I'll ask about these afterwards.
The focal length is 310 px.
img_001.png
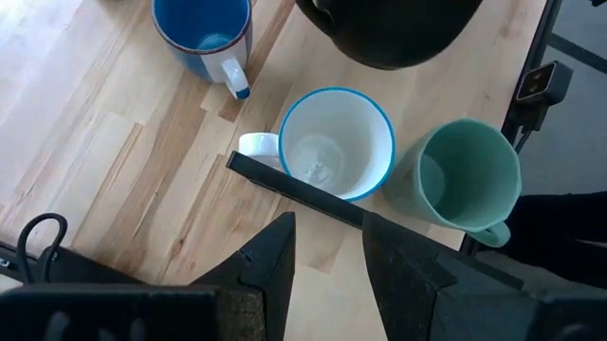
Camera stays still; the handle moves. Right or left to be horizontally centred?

left

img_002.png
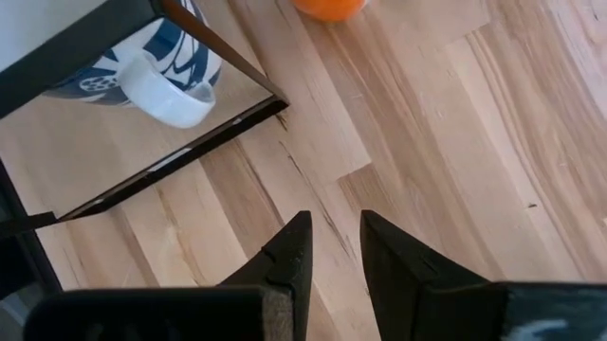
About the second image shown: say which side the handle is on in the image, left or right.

left

